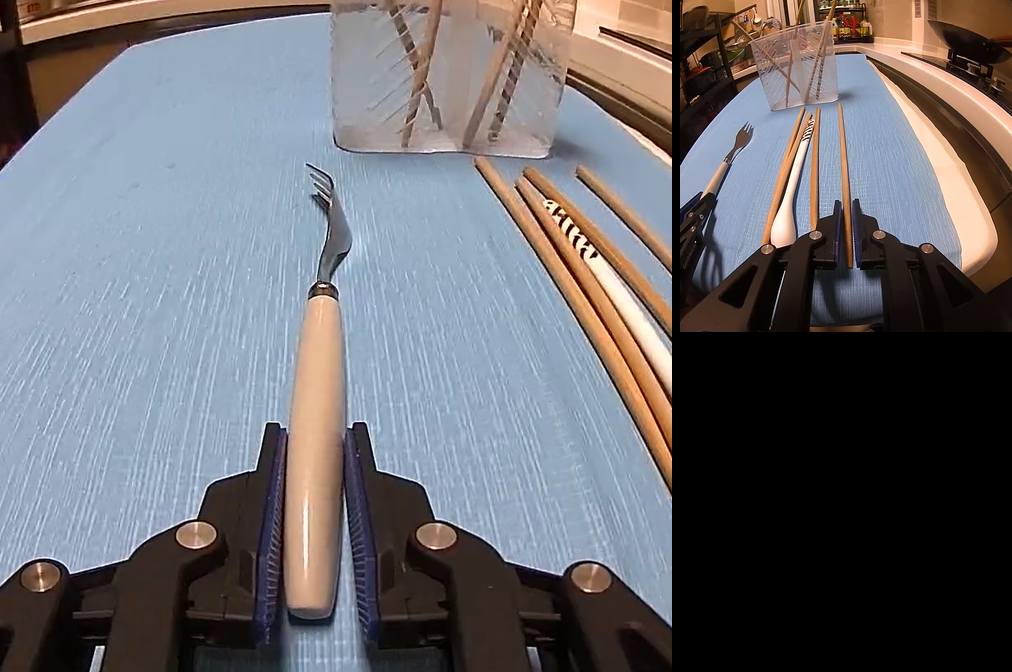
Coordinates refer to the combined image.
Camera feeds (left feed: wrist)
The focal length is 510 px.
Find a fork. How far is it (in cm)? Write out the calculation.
Location: (318, 402)
Endpoints: (292, 393), (345, 396)
Apparent size = sqrt((345 - 292)^2 + (396 - 393)^2) = 53 px
Physical size: about 1.4 cm
Distance = focal length * physical size / apparent size = 510 * 1.4 / 53 = 13.5 cm
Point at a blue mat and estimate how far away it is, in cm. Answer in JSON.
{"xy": [70, 311], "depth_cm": 17.8}
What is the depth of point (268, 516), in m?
0.087
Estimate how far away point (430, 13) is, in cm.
24.1
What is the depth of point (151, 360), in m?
0.159
